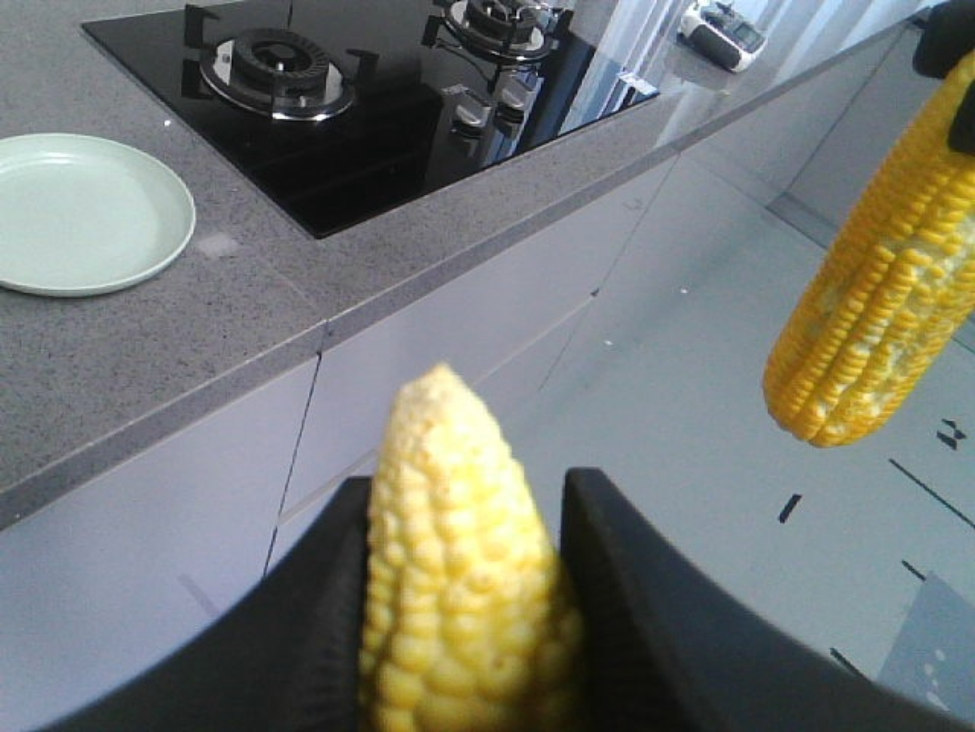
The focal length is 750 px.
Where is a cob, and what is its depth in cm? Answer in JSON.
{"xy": [473, 632], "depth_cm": 8.0}
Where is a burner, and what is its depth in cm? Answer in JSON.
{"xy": [271, 72], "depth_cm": 84.2}
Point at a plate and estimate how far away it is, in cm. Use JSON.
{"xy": [96, 217], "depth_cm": 65.9}
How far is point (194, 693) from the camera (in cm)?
6.8
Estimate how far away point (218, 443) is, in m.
0.673
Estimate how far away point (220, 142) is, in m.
0.785
